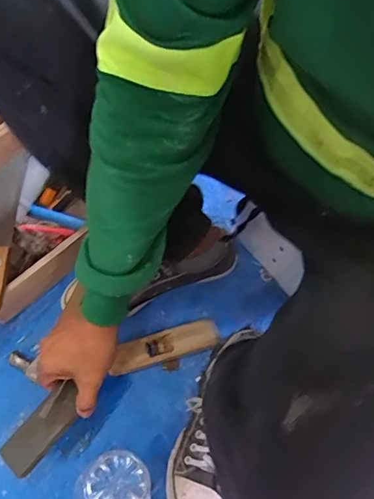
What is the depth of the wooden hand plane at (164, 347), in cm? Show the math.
Opposite edges: (110, 369), (219, 334)
Real size ≈ 18.0 cm
Apparent size = sqrt((219 - 110)^2 + (369 - 334)^2) = 114 px
Focal length ≈ 450 px
Depth = focal length * real size / apparent size = 450 * 18.0 / 114 = 71.1 cm
